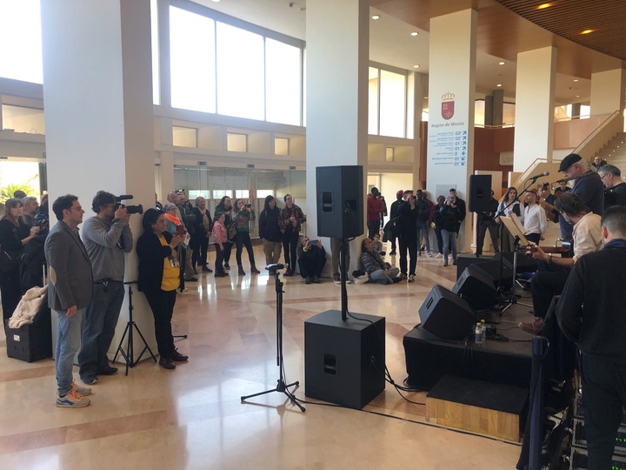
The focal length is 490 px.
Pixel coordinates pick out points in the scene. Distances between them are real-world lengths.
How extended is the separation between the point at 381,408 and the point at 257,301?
361 centimetres

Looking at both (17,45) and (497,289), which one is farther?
(17,45)

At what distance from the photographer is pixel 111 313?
4406 millimetres

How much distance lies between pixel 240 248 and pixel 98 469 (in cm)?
641

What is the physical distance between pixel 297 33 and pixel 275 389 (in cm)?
1246

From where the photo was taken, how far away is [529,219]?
7.79 m

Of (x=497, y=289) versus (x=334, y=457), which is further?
(x=497, y=289)

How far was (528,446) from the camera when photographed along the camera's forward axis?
2.85 m

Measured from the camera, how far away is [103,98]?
4.50 meters

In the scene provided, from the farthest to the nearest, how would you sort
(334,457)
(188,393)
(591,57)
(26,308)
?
1. (591,57)
2. (26,308)
3. (188,393)
4. (334,457)

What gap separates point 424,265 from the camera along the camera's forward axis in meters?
10.3

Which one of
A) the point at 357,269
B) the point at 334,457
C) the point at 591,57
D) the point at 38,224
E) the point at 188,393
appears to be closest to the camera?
the point at 334,457

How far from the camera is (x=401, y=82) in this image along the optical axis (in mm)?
18453

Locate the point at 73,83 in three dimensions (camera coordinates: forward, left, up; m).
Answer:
(4.64, 2.28, 1.44)

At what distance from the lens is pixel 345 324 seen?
3783mm

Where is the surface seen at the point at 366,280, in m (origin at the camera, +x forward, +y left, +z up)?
(8.45, -0.93, -0.79)

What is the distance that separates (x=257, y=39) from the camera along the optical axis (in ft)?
45.3

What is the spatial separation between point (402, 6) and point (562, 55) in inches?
291

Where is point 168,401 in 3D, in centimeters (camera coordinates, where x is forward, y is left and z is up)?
(385, 115, -132)

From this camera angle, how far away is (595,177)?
468cm

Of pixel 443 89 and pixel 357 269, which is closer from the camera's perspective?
pixel 357 269

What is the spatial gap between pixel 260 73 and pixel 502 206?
26.9 ft

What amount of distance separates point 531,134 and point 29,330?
13.7 m
